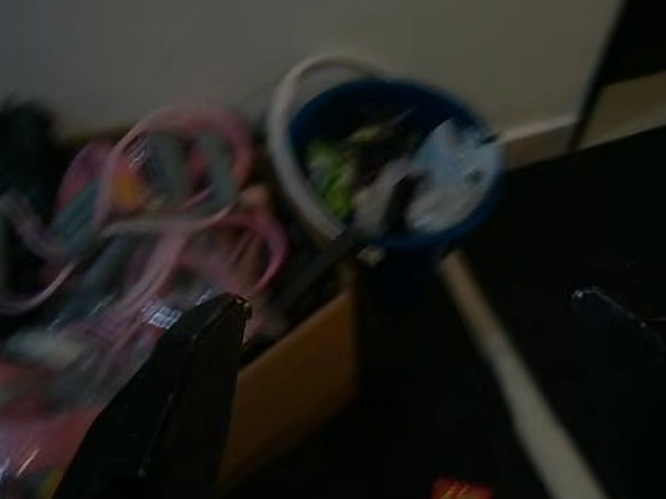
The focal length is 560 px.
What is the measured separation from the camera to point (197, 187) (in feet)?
2.22

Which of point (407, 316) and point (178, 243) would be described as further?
point (407, 316)

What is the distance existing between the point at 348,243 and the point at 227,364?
0.54 meters

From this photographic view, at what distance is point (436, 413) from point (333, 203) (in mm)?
378

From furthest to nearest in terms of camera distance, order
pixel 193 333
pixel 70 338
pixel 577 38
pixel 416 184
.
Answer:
pixel 577 38 → pixel 416 184 → pixel 70 338 → pixel 193 333

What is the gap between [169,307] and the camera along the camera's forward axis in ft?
1.97

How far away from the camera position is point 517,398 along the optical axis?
0.86 meters

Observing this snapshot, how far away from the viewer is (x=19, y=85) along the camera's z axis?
27.51 inches

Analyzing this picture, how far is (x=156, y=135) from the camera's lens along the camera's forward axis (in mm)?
678

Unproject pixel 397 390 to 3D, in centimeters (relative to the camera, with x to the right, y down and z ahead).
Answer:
(10.4, 22.3, 89.0)

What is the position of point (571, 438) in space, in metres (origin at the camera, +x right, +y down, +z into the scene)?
(0.358, 0.284, 0.824)

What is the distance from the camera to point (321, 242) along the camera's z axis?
68.6cm

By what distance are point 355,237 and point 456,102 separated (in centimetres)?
30.4

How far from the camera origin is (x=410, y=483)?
2.672 ft

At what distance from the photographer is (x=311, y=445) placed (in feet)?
2.81

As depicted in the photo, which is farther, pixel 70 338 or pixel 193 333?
pixel 70 338

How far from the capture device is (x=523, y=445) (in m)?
0.83

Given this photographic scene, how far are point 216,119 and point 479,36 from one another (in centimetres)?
43.2

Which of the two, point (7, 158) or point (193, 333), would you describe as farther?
point (7, 158)

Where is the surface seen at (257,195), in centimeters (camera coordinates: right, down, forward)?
(-9.1, -6.6, 69.1)

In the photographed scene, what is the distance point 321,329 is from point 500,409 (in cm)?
39.5

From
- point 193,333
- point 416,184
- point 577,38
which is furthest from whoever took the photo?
point 577,38
